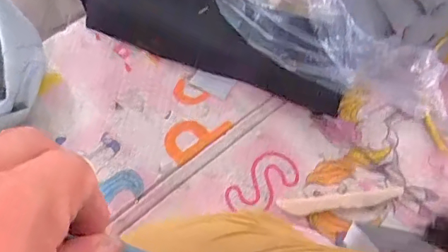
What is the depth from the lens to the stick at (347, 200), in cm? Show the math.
Edge pixels: (278, 206), (403, 192)
Actual span parallel to the image plane ≈ 20.7 cm
Span in pixels = √((403 − 278)² + (206 − 192)²) = 126 px
Focal length ≈ 450 px
Depth = focal length × actual span ÷ span in pixels = 450 × 20.7 ÷ 126 = 73.9 cm
